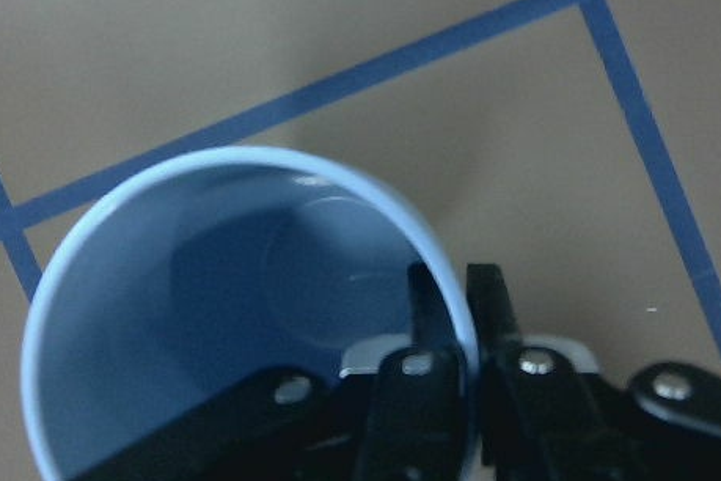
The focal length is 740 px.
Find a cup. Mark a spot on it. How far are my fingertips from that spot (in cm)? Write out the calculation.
Where the fingertips would meet: at (458, 312), depth ≈ 15.9 cm
Cup: at (226, 263), depth ≈ 20.4 cm
Forward = object depth - fingertip depth = 20.4 - 15.9 = 4.5 cm
Right of the fingertips ≈ -6.1 cm
Down from the fingertips ≈ -0.3 cm
Straight-line distance = √(forward² + right² + down²) = √(4.5² + (-6.1)² + (-0.3)²) = 7.6 cm
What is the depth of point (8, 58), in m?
0.28
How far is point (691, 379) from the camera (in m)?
0.11
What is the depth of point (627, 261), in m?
0.28
